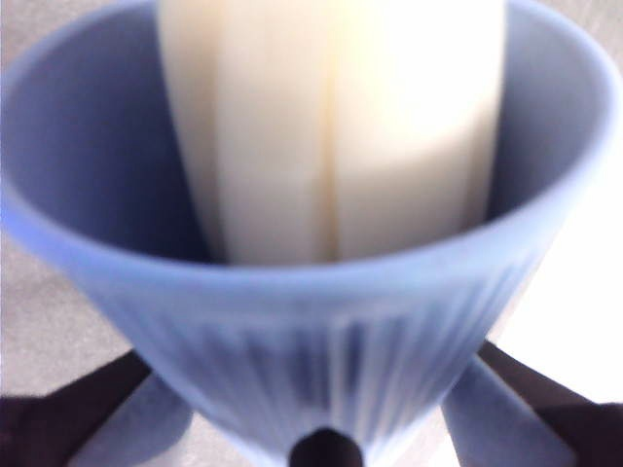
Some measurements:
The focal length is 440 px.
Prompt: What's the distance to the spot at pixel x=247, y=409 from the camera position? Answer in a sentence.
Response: I'd say 7.1cm.

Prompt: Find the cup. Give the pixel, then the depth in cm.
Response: x=321, y=321, 5.3cm

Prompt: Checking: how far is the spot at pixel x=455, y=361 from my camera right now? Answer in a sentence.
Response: The spot at pixel x=455, y=361 sits about 7.5cm away.

